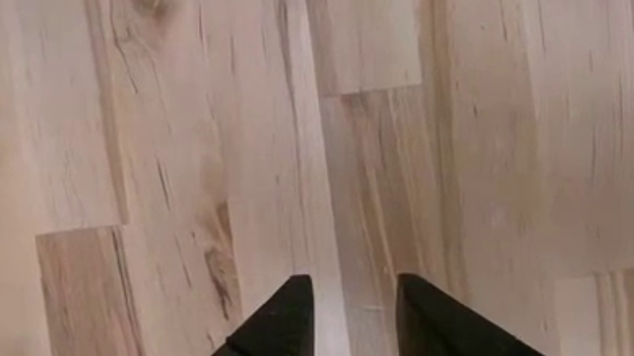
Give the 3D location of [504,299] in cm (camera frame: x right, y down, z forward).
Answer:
(7.8, 5.1, 22.1)

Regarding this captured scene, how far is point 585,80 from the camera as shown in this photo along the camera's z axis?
0.223 m

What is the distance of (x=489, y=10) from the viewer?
0.225m

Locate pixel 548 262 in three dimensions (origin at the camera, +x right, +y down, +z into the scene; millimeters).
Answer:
(96, 35, 221)

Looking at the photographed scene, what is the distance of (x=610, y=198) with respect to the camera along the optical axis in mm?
221

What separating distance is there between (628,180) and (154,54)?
20.6 centimetres

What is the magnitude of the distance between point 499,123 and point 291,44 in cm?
9.3

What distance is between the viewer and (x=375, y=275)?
8.82 inches

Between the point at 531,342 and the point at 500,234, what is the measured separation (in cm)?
4.7

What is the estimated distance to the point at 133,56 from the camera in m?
0.231

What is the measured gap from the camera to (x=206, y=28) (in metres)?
0.230

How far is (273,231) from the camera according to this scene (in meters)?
0.226

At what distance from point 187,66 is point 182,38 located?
0.040 ft

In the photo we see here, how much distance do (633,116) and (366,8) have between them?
119mm

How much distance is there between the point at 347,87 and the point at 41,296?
162mm

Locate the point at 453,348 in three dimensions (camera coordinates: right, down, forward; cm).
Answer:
(2.0, 2.4, 7.5)

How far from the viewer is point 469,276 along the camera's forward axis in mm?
222

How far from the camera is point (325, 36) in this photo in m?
0.228
